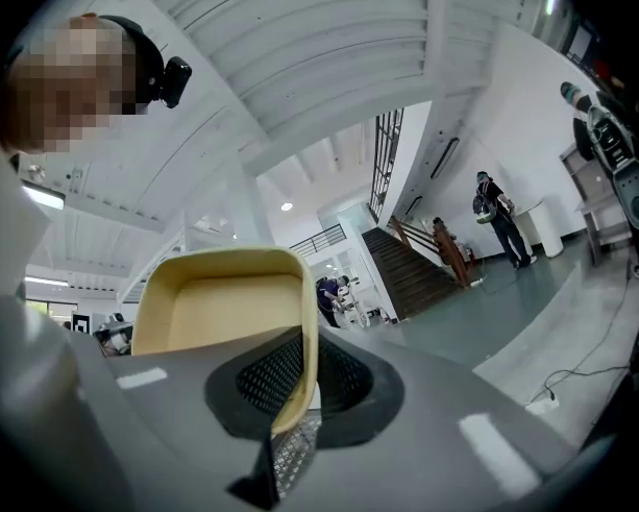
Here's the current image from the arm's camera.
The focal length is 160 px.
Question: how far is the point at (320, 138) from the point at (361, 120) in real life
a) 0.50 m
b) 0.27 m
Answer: a

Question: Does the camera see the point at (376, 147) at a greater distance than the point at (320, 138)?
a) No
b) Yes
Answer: b

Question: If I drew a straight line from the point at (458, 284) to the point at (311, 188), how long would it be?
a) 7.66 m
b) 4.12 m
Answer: a

